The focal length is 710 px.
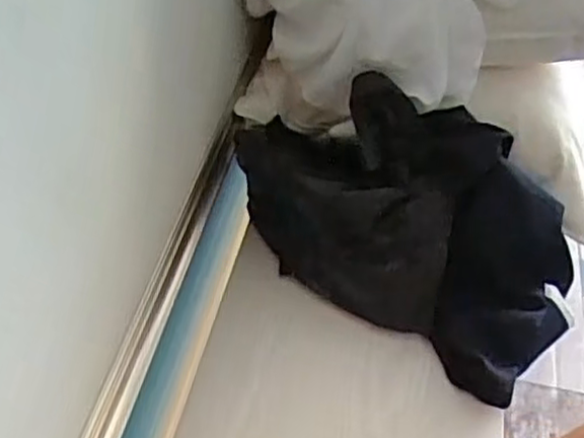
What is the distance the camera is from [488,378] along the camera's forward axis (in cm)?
66.2

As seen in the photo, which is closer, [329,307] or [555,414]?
[329,307]

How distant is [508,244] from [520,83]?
0.173 m

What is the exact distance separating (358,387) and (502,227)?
201 millimetres

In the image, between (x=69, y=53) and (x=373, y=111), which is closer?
(x=373, y=111)

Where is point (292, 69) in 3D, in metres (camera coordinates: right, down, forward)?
(0.000, -0.150, 0.715)

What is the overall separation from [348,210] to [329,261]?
0.183ft

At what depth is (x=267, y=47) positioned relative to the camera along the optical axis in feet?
2.395

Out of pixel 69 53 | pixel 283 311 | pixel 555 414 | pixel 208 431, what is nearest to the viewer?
pixel 208 431

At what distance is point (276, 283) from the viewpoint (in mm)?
742

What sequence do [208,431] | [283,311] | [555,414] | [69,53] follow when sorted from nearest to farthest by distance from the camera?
[208,431]
[283,311]
[69,53]
[555,414]

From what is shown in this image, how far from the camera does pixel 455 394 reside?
2.187ft

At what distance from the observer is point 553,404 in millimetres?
1451

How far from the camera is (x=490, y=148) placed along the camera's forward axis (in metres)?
0.700

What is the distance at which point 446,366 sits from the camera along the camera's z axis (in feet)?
2.235

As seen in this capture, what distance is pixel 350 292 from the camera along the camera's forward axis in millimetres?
693

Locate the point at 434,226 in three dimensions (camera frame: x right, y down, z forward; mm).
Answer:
(131, 7, 661)

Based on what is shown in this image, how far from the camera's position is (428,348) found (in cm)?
68.7

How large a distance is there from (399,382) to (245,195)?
267 mm

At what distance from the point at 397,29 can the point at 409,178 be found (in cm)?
13.6

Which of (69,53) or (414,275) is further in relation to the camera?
(69,53)

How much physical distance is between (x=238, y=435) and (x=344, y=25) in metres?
0.384

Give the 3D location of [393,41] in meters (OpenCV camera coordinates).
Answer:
(0.093, -0.163, 0.656)
